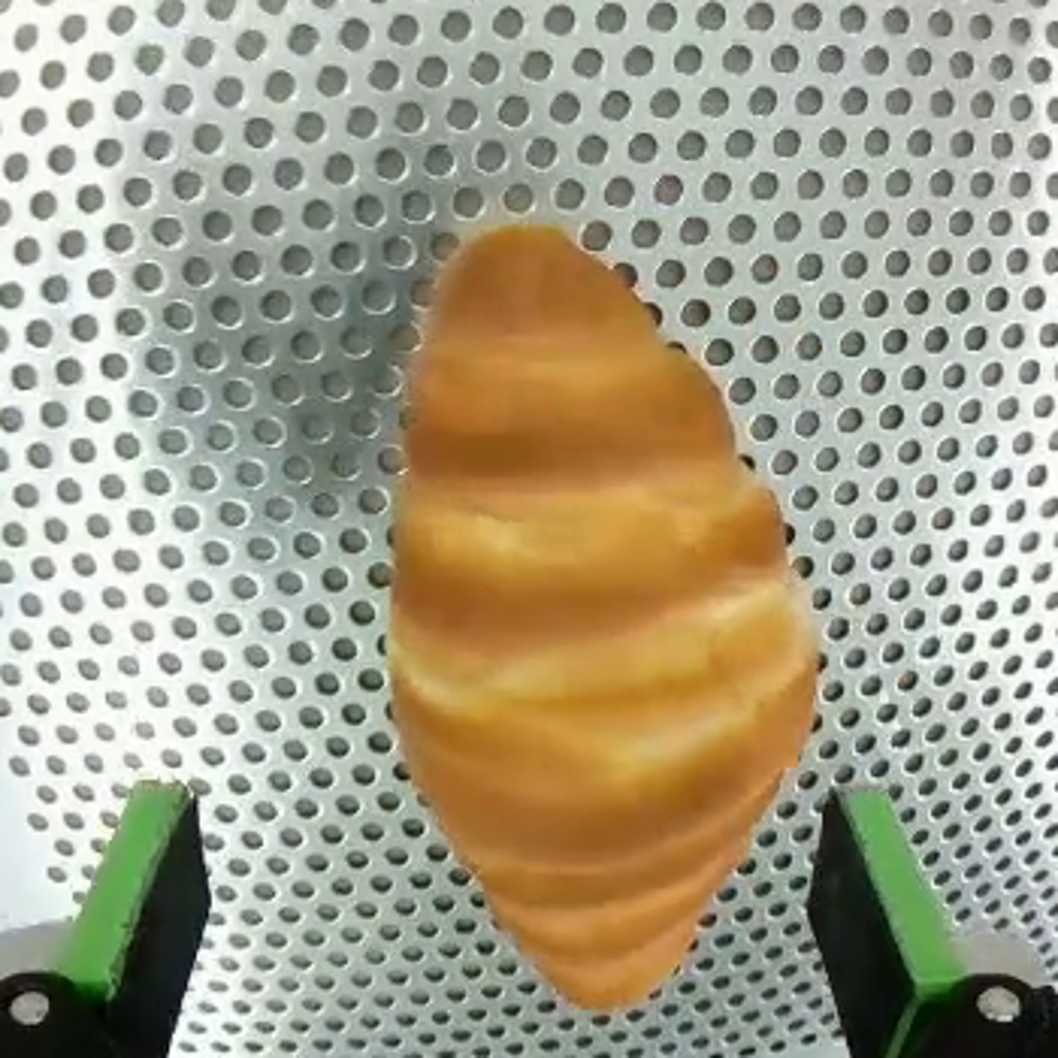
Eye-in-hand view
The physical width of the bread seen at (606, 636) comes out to 6.4 centimeters.
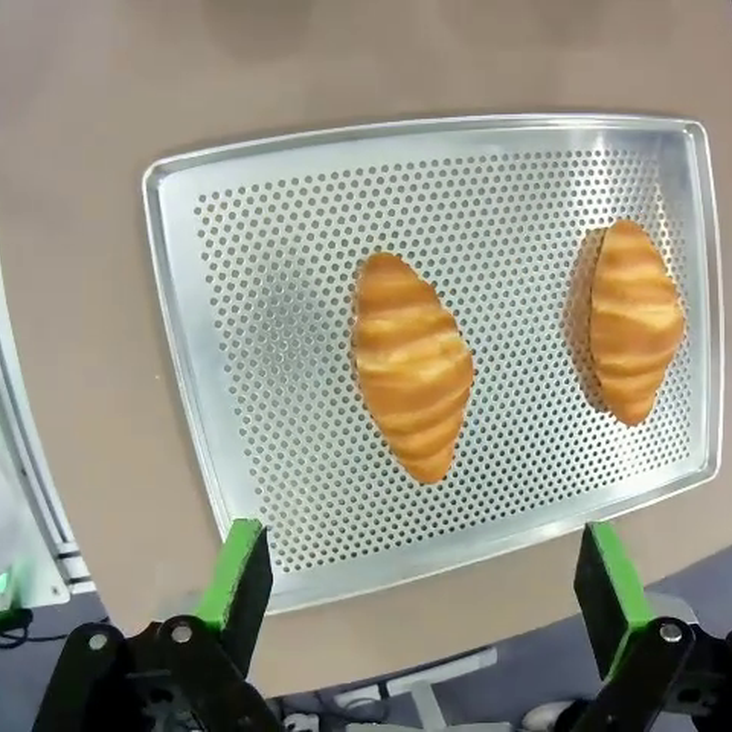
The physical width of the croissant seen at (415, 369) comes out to 6.6 centimeters.
